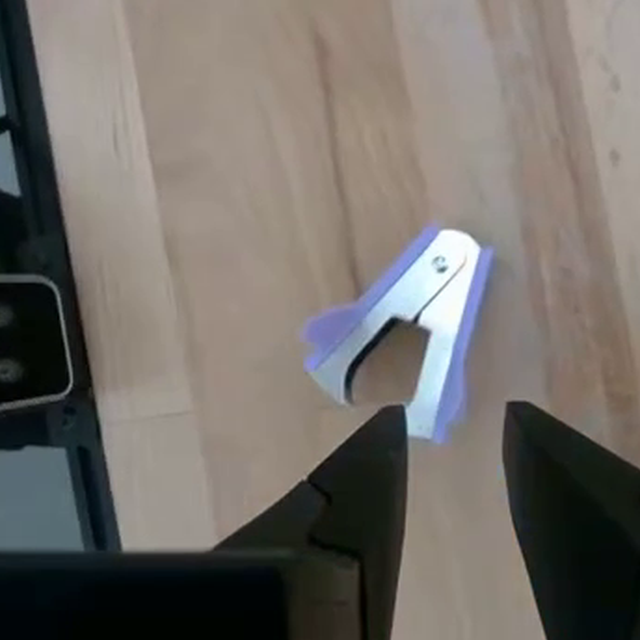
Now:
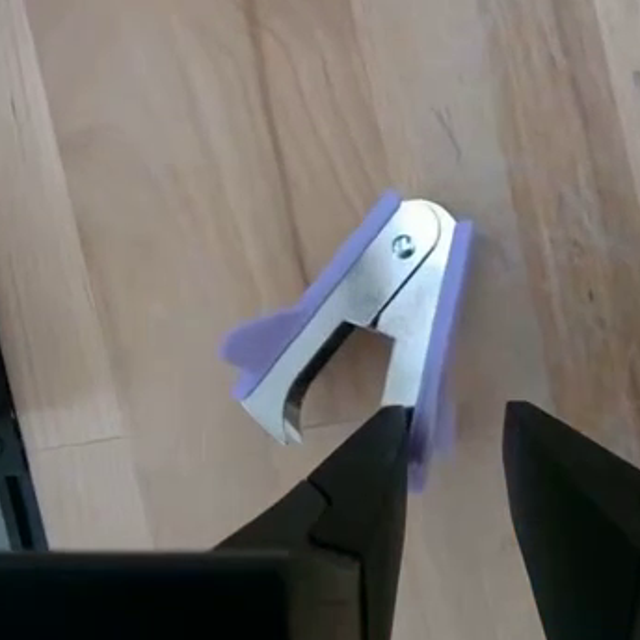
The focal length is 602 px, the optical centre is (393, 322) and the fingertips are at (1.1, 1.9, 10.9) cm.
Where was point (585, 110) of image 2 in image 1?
[576, 176]
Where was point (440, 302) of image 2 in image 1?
[465, 307]
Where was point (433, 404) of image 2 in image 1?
[456, 386]
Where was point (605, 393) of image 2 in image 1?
[585, 380]
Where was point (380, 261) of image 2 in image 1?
[421, 274]
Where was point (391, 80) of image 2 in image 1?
[434, 142]
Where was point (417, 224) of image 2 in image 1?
[451, 248]
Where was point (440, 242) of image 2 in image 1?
[467, 263]
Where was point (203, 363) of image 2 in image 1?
[270, 351]
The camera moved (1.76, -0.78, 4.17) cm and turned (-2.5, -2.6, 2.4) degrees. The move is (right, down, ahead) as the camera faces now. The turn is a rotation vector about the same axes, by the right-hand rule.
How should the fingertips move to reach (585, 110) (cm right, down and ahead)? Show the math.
Same point in image 1: (576, 176)
Lens distortion: small
Corrected for the turn = (576, 176) rotated by (2.5, 2.6, -2.4) degrees = (602, 137)
Disparity in y = 137 - 110 = 27 px
Pixels from centre = 137 - 322 = -185 px
Depth = (focal length × move down - pixels from centre × move ahead) / disparity = (602 × (-0.78) - (-185) × 4.17) / 27 = (-469.56 - (-771.45)) / 27 = 301.89 / 27 = 11.2 cm
Right of the camera = (x - centre x) × depth / focal length = (585 - 393) × 11.2 / 602 = 3.6 cm
Down from the camera = (y - centre y) × depth / focal length = (110 - 322) × 11.2 / 602 = -3.9 cm
From the fingertips = (right, down, depth) - fingertips = (3.6, -3.9, 11.2) - (1.1, 1.9, 10.9) = (2.5, -5.8, 0.3) cm
Would closing now pinch that exact spot? no
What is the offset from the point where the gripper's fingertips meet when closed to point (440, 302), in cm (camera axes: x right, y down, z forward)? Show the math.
Same point in image 1: (465, 307)
Lens distortion: small
Corrected for the turn = (465, 307) rotated by (2.5, 2.6, -2.4) degrees = (492, 277)
Disparity in x = 492 - 440 = 52 px
Pixels from centre = 492 - 393 = 99 px
Depth = (focal length × move right - pixels from centre × move ahead) / disparity = (602 × 1.76 - 99 × 4.17) / 52 = (1059.52 - 412.83) / 52 = 646.69 / 52 = 12.4 cm
Right of the camera = (x - centre x) × depth / focal length = (440 - 393) × 12.4 / 602 = 1.0 cm
Down from the camera = (y - centre y) × depth / focal length = (302 - 322) × 12.4 / 602 = -0.4 cm
From the fingertips = (right, down, depth) - fingertips = (1.0, -0.4, 12.4) - (1.1, 1.9, 10.9) = (-0.1, -2.3, 1.5) cm
Would closing now pinch that exact spot? no
